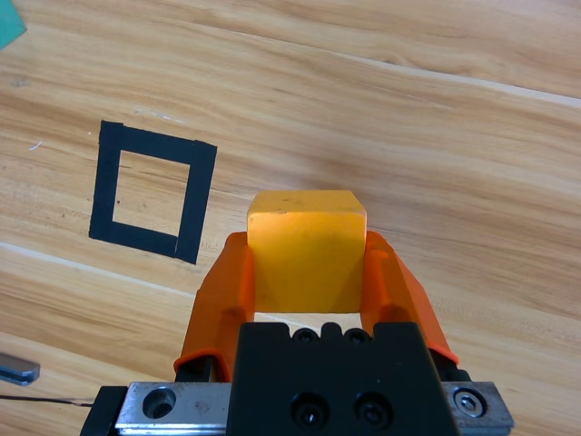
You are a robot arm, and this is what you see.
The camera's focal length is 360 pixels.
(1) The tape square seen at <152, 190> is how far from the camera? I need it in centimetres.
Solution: 30.0 centimetres
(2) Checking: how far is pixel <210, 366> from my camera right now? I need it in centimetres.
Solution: 8.2 centimetres
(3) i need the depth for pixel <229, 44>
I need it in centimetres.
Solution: 27.1 centimetres
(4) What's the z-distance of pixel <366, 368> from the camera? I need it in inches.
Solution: 2.8 inches
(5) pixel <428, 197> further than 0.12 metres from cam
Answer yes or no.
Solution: yes
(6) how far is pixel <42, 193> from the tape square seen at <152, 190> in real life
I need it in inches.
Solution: 4.1 inches
